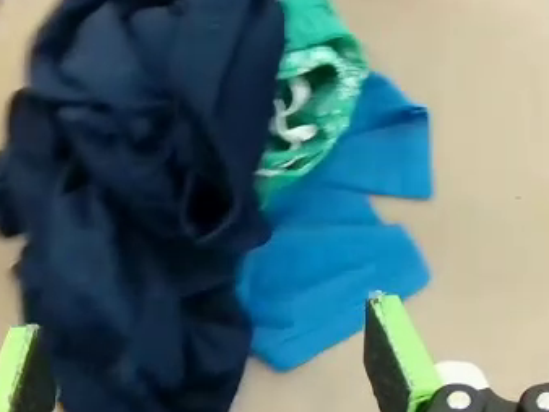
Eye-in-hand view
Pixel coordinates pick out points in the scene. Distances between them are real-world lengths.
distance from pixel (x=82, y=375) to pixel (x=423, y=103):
371 mm.
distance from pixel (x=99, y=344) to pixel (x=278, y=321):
133 mm.
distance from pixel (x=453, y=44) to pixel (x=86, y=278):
417 mm.
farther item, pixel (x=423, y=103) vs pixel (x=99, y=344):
Pixel (x=423, y=103).
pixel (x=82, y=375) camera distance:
388 mm.
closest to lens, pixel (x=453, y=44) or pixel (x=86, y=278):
Pixel (x=86, y=278).
